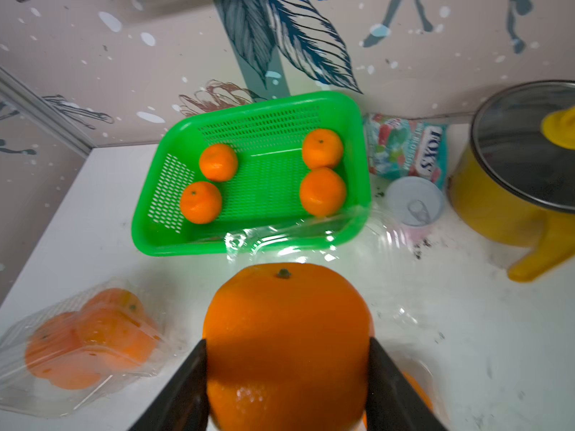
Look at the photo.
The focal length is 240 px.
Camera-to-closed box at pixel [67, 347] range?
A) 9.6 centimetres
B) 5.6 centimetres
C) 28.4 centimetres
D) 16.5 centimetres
C) 28.4 centimetres
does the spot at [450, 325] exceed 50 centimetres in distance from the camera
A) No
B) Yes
A) No
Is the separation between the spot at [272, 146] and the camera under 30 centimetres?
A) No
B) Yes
A) No
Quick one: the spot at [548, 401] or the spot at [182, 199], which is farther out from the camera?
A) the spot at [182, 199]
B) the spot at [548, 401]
A) the spot at [182, 199]
